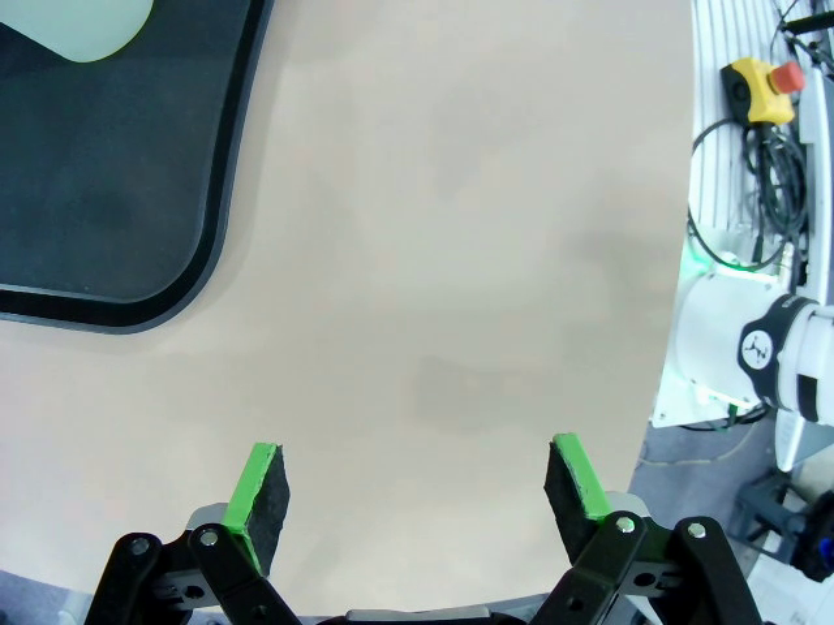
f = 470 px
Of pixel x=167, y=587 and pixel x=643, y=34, pixel x=167, y=587 is higher.
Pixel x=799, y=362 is 3.9cm above the table.
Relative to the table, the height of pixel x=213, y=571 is 17.3cm.
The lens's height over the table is 24.8cm.
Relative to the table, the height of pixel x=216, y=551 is 16.8cm.
